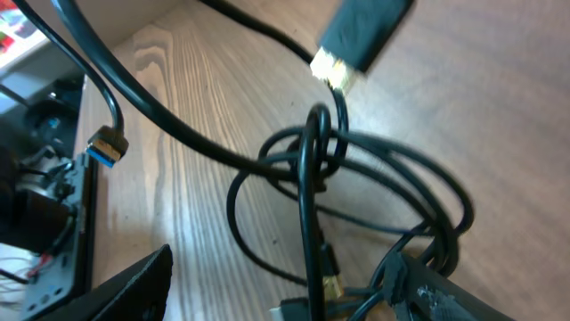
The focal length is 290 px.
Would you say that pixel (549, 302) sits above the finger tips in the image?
no
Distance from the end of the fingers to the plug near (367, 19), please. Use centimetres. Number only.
7.6
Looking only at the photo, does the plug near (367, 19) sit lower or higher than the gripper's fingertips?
higher
